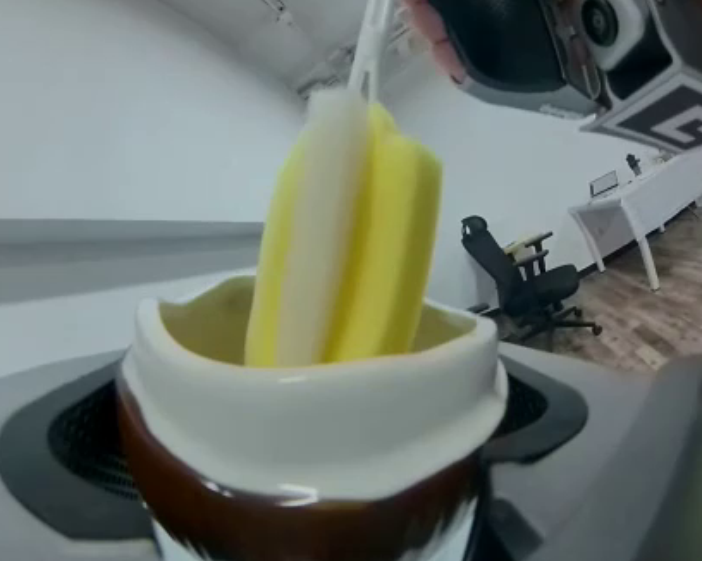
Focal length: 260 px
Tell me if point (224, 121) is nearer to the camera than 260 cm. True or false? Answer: true
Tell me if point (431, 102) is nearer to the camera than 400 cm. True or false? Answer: true
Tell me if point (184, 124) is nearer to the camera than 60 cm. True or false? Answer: false
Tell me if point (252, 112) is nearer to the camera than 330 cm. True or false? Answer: true
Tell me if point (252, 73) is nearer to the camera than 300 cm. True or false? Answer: true
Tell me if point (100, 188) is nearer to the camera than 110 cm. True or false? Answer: true
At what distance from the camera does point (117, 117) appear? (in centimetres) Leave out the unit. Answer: 56.3
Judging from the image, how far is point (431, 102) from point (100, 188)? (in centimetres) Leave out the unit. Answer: 335.1
